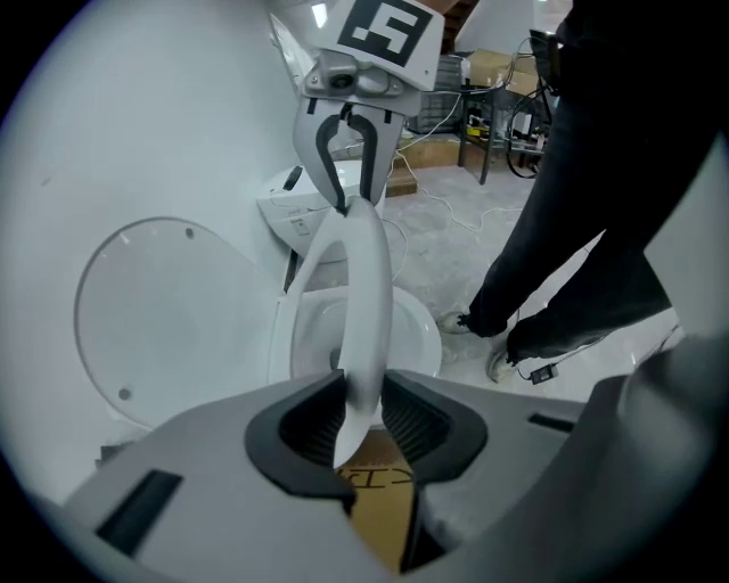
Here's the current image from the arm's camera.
[request] Not the pixel distance, the real one: how far is pixel (x=444, y=165) from pixel (x=275, y=338)?
[reply] 220.9 centimeters
[request] How far is pixel (x=408, y=170) from me, looking through this camera?
[reply] 137.1 centimeters
[request] Is it pixel (x=486, y=222) or pixel (x=444, y=165) that's closer to the camera?
[reply] Pixel (x=486, y=222)
[request] Given pixel (x=514, y=215) and pixel (x=275, y=338), return the one closer to the camera.
[reply] Pixel (x=275, y=338)
[request] How far from the camera would you say pixel (x=269, y=178) is?
[reply] 94.9 centimeters
[request] Compute the depth of pixel (x=482, y=255) in camera coordinates.
[reply] 92.0 centimeters
[request] dist pixel (x=408, y=170) to pixel (x=482, y=255)?
[reply] 105.4 centimeters
[request] How far apart are pixel (x=486, y=222) and pixel (x=269, y=178) in real space, point to point?
[reply] 155.2 centimeters
